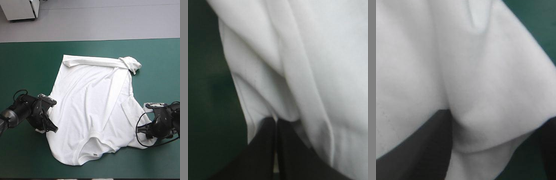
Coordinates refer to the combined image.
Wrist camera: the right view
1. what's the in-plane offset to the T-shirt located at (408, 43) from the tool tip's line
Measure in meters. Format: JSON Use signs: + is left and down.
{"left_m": 0.038, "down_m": -0.043}
